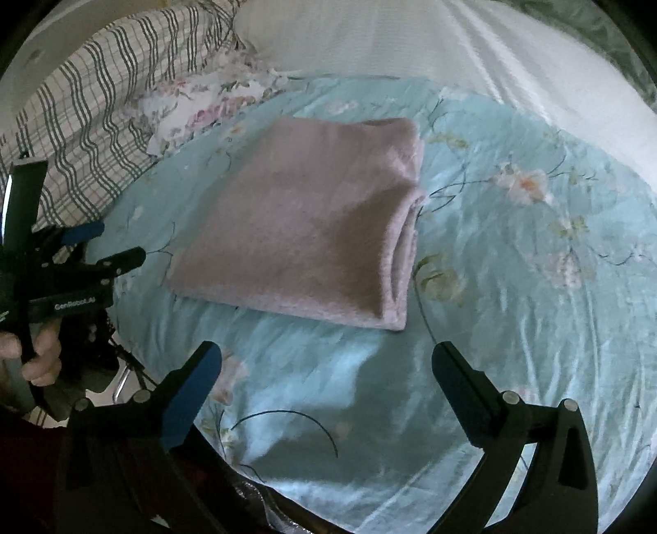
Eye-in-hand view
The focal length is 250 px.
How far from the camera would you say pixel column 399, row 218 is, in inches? Roughly 7.4in
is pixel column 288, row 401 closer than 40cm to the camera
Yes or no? Yes
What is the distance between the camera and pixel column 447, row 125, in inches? Roughly 13.8in
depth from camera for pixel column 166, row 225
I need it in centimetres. Roughly 32.2cm
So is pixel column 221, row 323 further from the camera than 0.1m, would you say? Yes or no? Yes
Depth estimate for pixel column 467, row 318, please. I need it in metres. Roughly 0.165m
